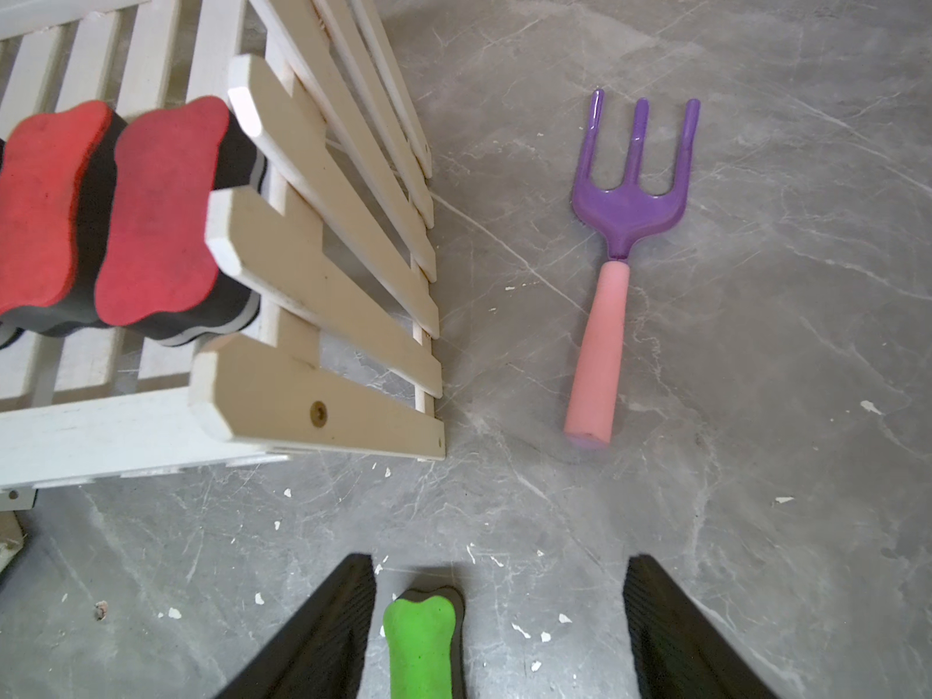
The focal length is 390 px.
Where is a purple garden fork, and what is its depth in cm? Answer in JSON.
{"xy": [625, 214], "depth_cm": 25.1}
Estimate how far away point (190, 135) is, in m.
0.123
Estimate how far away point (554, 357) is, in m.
0.244
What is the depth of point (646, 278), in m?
0.249
